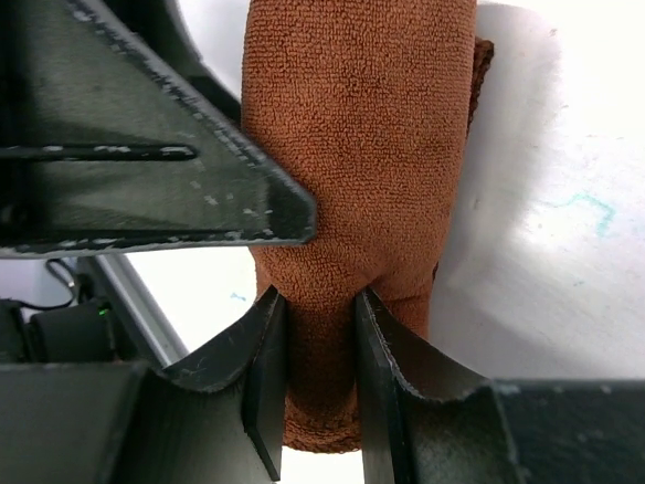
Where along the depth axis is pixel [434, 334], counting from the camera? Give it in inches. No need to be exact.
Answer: 7
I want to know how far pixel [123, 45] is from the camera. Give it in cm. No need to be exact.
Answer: 10
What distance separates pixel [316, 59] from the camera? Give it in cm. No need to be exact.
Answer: 11
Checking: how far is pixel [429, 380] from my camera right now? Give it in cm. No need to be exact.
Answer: 7
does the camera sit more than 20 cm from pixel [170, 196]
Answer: no
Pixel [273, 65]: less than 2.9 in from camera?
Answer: no
